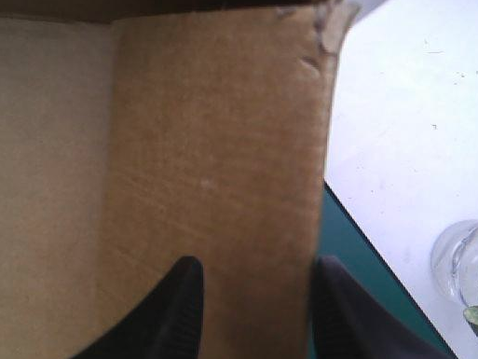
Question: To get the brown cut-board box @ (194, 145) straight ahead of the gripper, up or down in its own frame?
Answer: up

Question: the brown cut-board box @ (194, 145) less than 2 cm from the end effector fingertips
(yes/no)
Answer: no

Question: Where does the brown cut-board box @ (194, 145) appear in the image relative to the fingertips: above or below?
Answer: above

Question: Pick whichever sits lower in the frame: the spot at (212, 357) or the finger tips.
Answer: the spot at (212, 357)

